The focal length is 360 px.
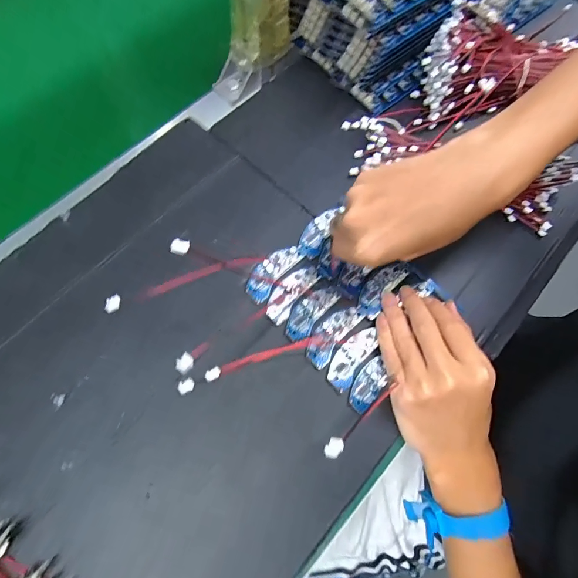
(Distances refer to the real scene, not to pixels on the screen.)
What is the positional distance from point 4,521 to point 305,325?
0.265 m

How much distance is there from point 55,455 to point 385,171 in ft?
1.081

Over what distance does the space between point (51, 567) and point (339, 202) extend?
377 mm

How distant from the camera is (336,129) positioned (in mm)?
397

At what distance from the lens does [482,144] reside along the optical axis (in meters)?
0.233

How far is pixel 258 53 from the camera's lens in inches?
14.84

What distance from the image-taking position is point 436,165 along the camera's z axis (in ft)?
0.787

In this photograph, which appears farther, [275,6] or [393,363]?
[275,6]

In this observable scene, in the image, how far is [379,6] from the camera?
33.8 centimetres

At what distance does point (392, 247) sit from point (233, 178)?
0.625 feet

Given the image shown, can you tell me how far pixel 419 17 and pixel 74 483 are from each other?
518mm

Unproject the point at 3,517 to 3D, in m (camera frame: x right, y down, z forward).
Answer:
(-0.209, 0.168, 0.266)

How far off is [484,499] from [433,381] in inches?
4.22

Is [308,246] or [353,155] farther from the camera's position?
[353,155]

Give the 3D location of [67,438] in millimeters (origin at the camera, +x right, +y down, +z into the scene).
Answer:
(-175, 118, 288)

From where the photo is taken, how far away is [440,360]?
10.62 inches

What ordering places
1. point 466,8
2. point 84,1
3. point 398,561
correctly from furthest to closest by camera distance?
1. point 84,1
2. point 398,561
3. point 466,8

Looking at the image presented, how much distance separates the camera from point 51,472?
0.281 metres

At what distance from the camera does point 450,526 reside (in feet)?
0.922

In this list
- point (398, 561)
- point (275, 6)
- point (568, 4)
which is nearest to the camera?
point (275, 6)

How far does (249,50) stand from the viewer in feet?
1.261

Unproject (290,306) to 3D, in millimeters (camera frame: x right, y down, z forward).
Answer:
(2, 15, 325)

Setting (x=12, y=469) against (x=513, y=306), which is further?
(x=513, y=306)
